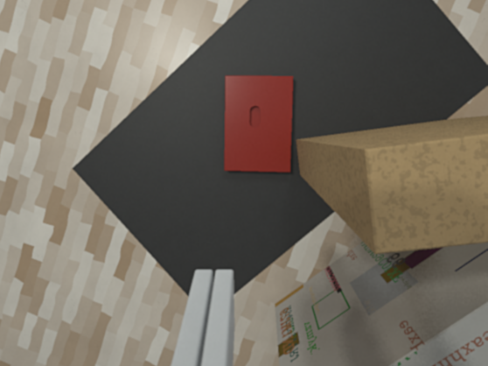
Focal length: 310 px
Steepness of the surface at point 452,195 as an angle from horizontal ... 0°
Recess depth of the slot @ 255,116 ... 0.005 m
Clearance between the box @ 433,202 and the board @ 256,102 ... 0.006 m
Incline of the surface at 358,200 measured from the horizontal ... 90°
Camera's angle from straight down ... 9°
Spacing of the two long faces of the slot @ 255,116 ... 0.012 m
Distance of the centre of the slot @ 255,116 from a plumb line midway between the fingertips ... 0.069 m
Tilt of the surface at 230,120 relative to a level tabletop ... 0°
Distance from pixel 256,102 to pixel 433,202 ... 0.236 m
